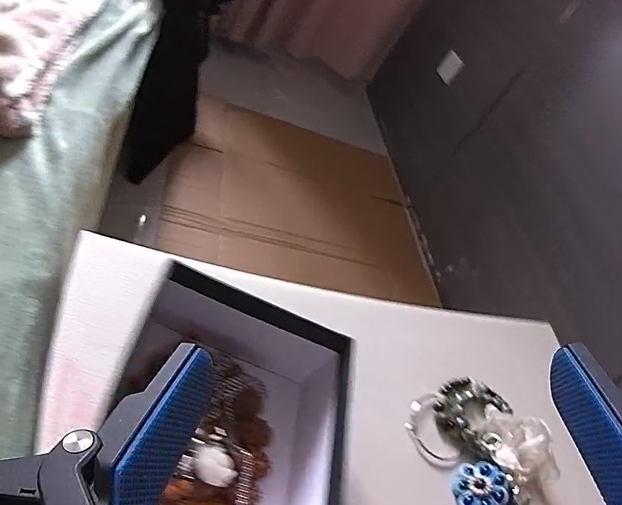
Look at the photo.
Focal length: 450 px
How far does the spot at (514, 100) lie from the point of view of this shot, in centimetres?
97.9
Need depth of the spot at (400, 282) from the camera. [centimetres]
108.3
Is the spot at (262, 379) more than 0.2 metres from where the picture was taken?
yes
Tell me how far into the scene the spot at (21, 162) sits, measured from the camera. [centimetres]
26.9
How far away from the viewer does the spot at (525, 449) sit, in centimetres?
27.8
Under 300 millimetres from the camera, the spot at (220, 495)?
yes
